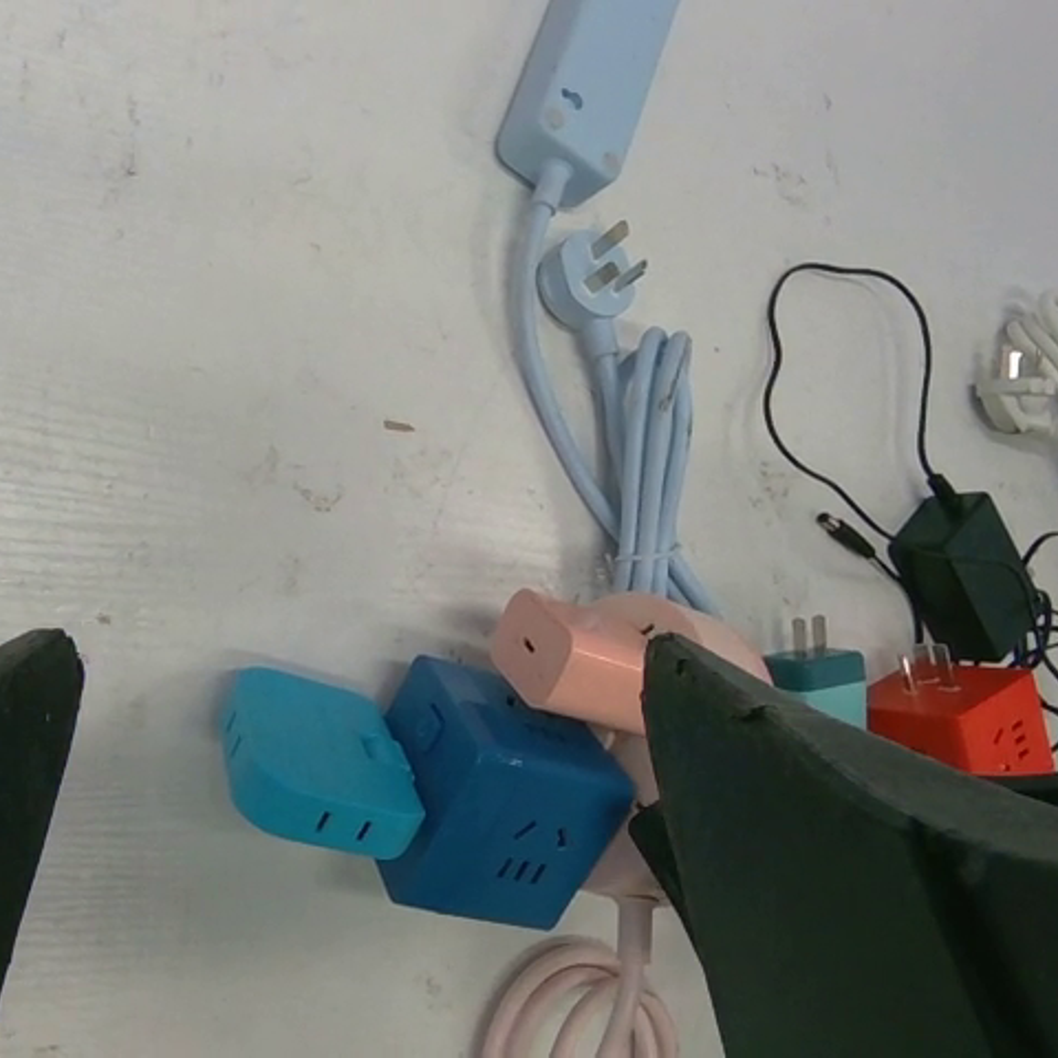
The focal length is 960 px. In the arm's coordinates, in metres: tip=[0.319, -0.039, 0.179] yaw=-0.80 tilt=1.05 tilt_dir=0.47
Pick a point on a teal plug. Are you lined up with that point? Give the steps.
Teal plug: at (818, 673)
Spot straight below the gripper: (127, 637)
Error right in the image ≈ 0.282 m
Error up in the image ≈ -0.014 m
Image right, in the arm's axes = (cos(yaw), sin(yaw)) = (cos(-0.80), sin(-0.80)) = (0.697, -0.717)
Image up, in the arm's axes = (-sin(yaw), cos(yaw)) = (0.717, 0.697)
Move = error right × image right + error up × image up = 0.282 × (0.697, -0.717) + (-0.014) × (0.717, 0.697) = (0.187, -0.212) m
Target = tip + move = (0.319, -0.039) + (0.187, -0.212) = (0.506, -0.251) m
Length of the move = √(0.187² + (-0.212)²) = 0.283 m
Lined up (within 0.02 m)? 0.283 ≥ 0.02, so no
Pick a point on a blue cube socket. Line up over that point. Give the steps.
Blue cube socket: at (527, 792)
Spot straight below the gripper: (127, 637)
Error right in the image ≈ 0.100 m
Error up in the image ≈ -0.043 m
Image right, in the arm's axes = (cos(yaw), sin(yaw)) = (cos(-0.80), sin(-0.80)) = (0.697, -0.717)
Image up, in the arm's axes = (-sin(yaw), cos(yaw)) = (0.717, 0.697)
Move = error right × image right + error up × image up = 0.100 × (0.697, -0.717) + (-0.043) × (0.717, 0.697) = (0.039, -0.102) m
Target = tip + move = (0.319, -0.039) + (0.039, -0.102) = (0.358, -0.141) m
Length of the move = √(0.039² + (-0.102)²) = 0.109 m
Lined up before moving (within 0.02 m)? 0.109 ≥ 0.02, so no
